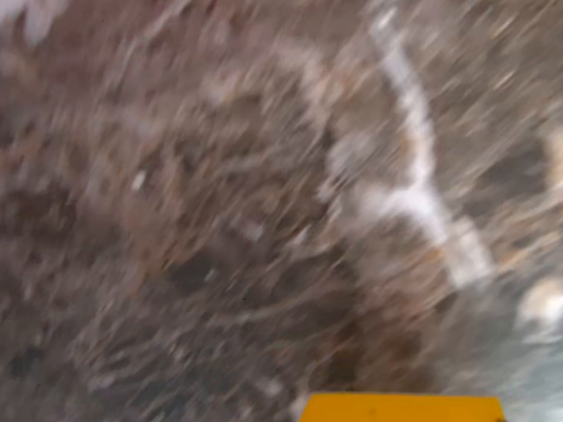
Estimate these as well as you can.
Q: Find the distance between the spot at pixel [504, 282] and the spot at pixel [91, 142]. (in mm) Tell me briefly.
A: Close to 113 mm.
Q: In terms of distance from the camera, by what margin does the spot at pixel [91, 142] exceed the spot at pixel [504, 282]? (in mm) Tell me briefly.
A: Estimated 27 mm.
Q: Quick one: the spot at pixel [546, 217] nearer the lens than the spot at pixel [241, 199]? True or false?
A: true
